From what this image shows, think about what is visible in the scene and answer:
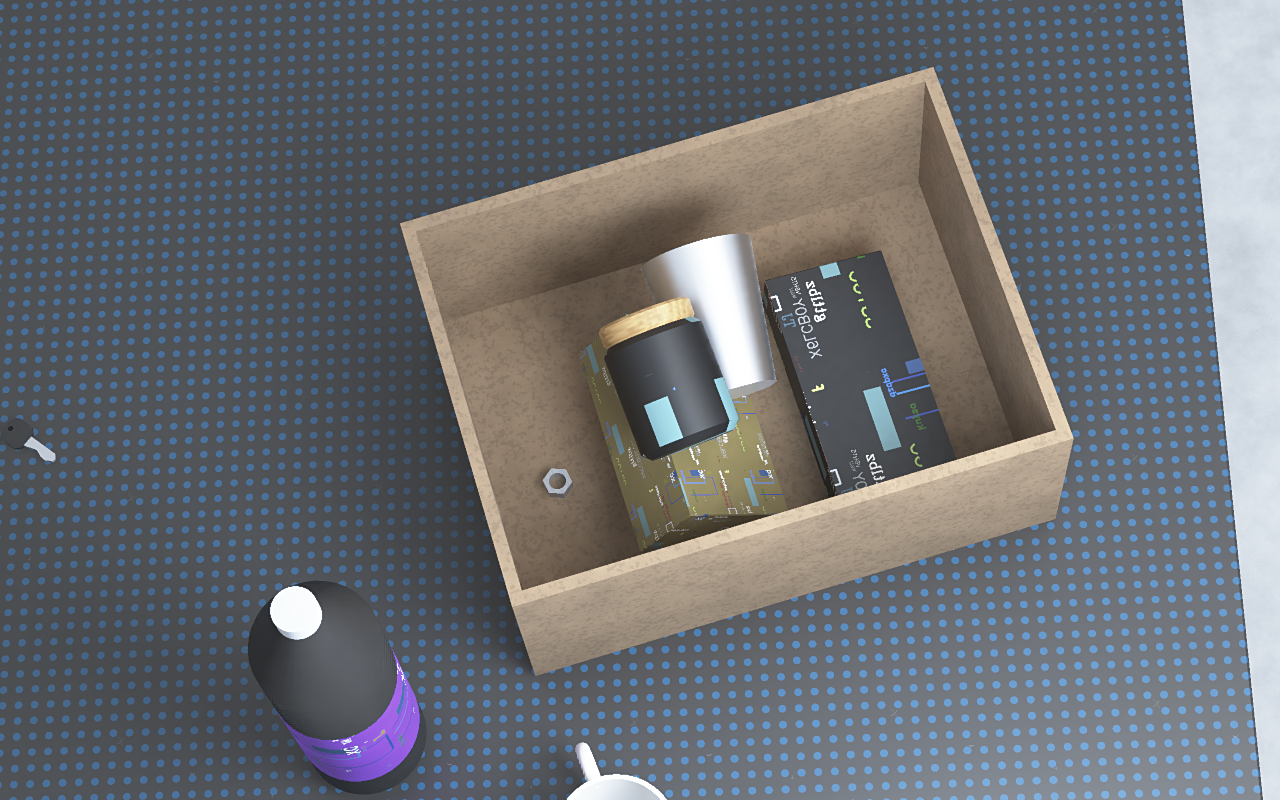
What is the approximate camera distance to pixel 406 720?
203.3cm

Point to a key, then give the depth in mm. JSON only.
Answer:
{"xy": [25, 439], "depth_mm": 2221}

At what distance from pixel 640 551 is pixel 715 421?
0.186m

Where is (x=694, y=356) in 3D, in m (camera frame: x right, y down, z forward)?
(0.038, -0.030, 2.015)

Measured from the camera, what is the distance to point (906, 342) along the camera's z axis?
2167mm

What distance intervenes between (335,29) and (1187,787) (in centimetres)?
89.3

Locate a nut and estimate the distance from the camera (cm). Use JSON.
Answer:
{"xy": [554, 475], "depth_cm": 217.9}

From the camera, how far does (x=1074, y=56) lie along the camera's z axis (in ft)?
7.513

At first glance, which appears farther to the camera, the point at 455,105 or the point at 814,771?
the point at 455,105

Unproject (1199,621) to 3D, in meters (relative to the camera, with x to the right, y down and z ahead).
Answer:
(0.406, 0.161, 2.119)

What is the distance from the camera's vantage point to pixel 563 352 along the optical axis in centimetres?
222.2

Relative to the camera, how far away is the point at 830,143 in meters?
2.148

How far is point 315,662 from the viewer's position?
1.865 m

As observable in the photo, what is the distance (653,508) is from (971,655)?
10.13 inches

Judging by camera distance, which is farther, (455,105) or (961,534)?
(455,105)

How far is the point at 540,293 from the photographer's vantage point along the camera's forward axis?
2240 mm

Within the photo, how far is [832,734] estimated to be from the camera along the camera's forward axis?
2.104 meters

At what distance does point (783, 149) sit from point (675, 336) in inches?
7.97
